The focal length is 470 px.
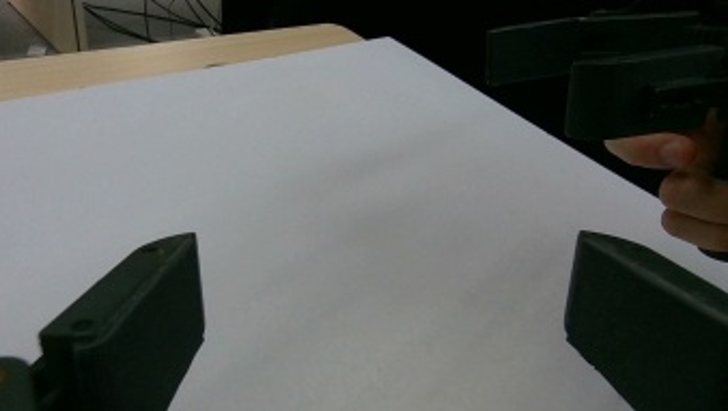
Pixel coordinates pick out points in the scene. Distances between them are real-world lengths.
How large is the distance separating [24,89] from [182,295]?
1.372 feet

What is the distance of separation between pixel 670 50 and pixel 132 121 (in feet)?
1.138

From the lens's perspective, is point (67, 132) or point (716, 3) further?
point (67, 132)

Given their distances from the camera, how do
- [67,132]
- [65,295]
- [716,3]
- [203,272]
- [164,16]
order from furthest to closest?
[164,16] > [67,132] > [203,272] > [65,295] > [716,3]

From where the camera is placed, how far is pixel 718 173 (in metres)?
0.206

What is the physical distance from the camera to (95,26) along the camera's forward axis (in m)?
1.762

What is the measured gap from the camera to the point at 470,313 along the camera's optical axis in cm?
30.2

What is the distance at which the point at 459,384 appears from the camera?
25.8cm

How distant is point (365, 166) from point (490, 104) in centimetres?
24.4

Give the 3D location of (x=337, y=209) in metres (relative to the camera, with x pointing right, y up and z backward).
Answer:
(-0.020, -0.003, -0.344)

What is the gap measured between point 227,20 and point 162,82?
1.262m

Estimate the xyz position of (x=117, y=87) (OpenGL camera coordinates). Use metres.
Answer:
(-0.209, 0.100, -0.389)

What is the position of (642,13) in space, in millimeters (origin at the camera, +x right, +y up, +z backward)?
(127, 87, -219)

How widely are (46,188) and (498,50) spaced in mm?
275

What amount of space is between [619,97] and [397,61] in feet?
1.598

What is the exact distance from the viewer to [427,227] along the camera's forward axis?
358mm

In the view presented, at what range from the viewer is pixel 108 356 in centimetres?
5.5

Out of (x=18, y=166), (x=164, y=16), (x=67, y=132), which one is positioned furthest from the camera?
(x=164, y=16)

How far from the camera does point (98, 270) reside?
0.819 feet

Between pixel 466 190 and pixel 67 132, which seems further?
pixel 466 190

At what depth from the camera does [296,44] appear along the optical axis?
599 mm

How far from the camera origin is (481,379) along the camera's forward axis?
0.265 meters

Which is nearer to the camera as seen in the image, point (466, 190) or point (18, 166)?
point (18, 166)
